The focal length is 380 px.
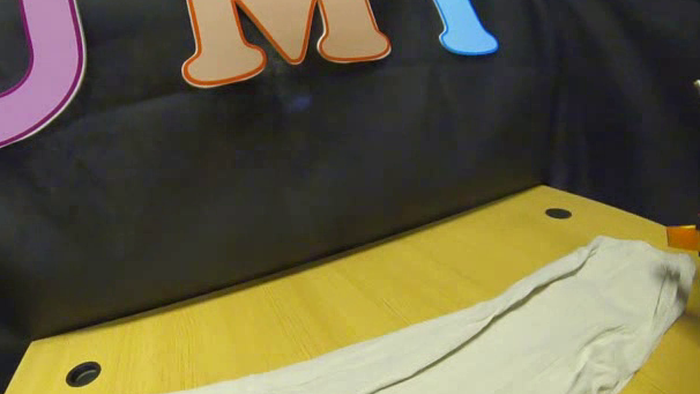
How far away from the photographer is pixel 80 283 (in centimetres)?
39.4

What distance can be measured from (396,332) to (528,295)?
168 mm

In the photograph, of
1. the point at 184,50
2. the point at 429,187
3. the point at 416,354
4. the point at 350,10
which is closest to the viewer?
the point at 416,354

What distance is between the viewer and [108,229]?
0.398 m

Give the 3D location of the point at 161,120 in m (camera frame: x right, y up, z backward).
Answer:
(-0.221, 0.115, -0.402)

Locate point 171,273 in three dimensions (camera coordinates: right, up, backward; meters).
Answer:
(-0.248, -0.118, -0.463)

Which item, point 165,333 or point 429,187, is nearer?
point 165,333

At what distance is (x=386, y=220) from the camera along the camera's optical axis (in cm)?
63.1

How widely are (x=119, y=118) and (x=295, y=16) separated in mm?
283

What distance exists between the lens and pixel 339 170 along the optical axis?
1.830 feet

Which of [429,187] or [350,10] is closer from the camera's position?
[350,10]

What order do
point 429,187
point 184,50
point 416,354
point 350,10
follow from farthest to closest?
point 429,187
point 350,10
point 184,50
point 416,354

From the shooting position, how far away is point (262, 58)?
0.453 m

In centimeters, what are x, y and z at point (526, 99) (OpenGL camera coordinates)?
(42.1, 26.7, -77.4)

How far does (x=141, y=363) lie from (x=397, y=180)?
0.494 meters

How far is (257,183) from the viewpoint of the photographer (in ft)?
1.621

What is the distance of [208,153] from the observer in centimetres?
44.8

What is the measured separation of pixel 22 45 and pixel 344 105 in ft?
1.459

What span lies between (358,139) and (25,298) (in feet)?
1.860

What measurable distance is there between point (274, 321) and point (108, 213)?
0.872 ft

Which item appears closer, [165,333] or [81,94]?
[81,94]

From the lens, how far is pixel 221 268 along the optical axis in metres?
0.500

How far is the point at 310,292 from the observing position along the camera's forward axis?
1.584 ft
